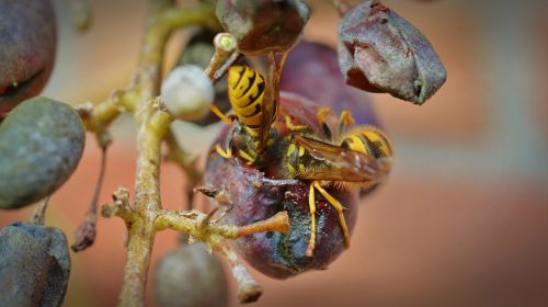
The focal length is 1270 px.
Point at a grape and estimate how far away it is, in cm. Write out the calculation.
Position in the image: (275, 200)
Endpoints: (227, 129), (308, 270)
Apparent size = √((308 - 227)² + (270 - 129)²) = 163 px
Real size ≈ 1.5 cm
Depth = focal length · real size / apparent size = 1270 · 1.5 / 163 = 11.7 cm
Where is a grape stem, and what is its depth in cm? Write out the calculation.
Position in the image: (92, 213)
Endpoints: (79, 251), (109, 141)
Apparent size = √((109 - 79)² + (251 - 141)²) = 114 px
Real size ≈ 1.1 cm
Depth = focal length · real size / apparent size = 1270 · 1.1 / 114 = 12.3 cm
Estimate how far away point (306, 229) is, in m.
0.12
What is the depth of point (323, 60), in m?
0.15
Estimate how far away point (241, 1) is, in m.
0.10
